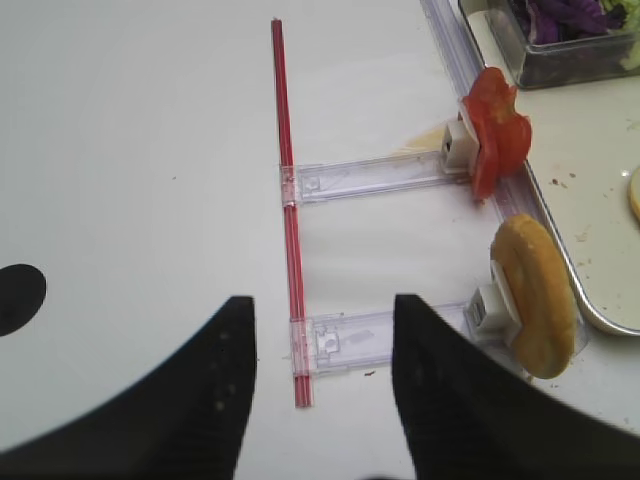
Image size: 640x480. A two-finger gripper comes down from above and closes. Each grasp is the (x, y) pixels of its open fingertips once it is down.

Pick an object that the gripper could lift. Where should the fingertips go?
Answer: [[481, 274], [578, 274]]

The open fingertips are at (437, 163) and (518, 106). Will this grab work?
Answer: Yes

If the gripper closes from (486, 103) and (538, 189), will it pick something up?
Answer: No

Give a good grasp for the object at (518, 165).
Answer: [[455, 103], [511, 184]]

